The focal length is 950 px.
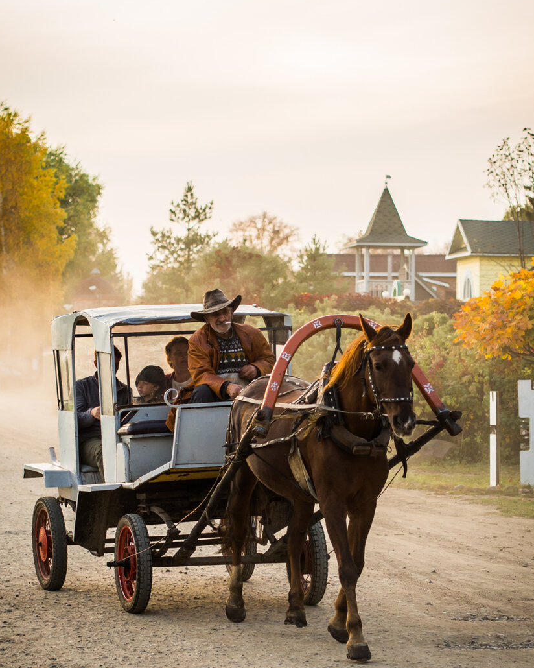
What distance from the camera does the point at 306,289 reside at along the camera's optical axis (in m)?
31.3

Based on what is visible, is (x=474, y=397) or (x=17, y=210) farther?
(x=17, y=210)

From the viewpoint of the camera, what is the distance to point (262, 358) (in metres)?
7.71

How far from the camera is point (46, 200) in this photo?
4809 centimetres

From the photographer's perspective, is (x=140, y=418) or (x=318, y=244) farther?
(x=318, y=244)

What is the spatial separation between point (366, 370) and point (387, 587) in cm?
272

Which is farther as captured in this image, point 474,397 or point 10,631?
point 474,397

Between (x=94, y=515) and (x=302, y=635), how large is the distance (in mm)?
2317

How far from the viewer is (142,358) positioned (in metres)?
29.1

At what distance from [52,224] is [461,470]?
3782cm

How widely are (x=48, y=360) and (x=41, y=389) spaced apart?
10869 mm

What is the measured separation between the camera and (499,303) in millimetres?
13603

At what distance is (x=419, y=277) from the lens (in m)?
65.0

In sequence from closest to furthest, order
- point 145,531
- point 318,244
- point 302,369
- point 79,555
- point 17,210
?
point 145,531 < point 79,555 < point 302,369 < point 318,244 < point 17,210

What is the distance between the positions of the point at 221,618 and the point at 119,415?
1770mm

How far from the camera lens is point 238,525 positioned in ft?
23.6

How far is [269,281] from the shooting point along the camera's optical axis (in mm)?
30368

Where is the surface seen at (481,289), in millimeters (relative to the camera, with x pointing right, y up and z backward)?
(9108, 1888, -40554)

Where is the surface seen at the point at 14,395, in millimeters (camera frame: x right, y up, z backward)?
(-10295, -2524, -38853)

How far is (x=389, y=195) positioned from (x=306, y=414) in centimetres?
4435

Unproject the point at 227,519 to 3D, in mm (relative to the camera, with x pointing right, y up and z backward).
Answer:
(-302, -1432, -7357)

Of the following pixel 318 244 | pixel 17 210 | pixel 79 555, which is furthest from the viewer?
pixel 17 210

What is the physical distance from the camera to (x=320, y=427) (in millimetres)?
6039
